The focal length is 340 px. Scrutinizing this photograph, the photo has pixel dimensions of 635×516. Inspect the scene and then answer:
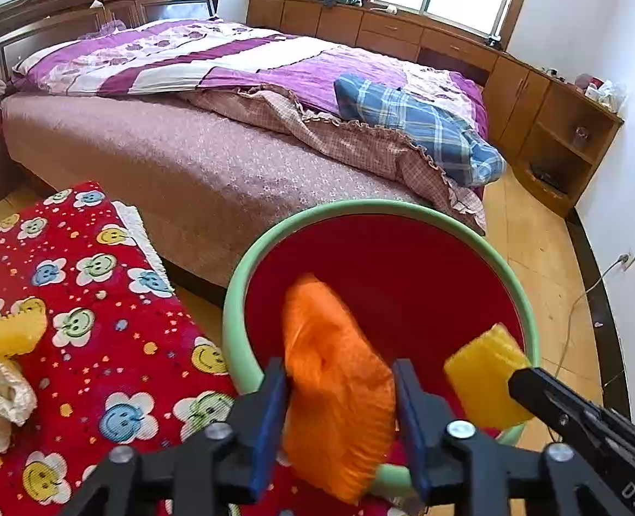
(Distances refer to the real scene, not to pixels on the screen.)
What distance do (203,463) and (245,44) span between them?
1.778 m

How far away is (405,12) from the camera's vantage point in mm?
2381

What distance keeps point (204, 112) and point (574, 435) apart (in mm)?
888

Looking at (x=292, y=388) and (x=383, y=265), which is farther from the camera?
(x=383, y=265)

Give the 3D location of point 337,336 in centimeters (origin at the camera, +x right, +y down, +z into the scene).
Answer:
(0.7, 2.8, 11.6)

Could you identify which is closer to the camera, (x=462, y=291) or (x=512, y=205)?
(x=462, y=291)

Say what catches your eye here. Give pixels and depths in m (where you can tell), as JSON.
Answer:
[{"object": "orange foam net", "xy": [335, 390]}, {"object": "red smiley-print table", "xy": [92, 351], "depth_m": 0.183}, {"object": "bed", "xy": [240, 138], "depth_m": 0.664}]

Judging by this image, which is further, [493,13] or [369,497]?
[493,13]

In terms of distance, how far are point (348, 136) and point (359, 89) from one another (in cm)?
10.8

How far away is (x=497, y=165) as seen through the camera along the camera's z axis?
2.086 feet

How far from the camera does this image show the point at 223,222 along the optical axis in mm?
618

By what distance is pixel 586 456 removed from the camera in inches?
3.20

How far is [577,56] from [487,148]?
257.7 cm

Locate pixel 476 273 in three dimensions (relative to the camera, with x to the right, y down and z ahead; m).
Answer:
(0.149, 0.013, 0.291)

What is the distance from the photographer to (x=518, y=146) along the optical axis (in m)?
2.074

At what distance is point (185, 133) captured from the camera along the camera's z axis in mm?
674

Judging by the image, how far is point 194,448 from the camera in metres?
0.067

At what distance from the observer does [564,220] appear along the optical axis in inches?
67.77
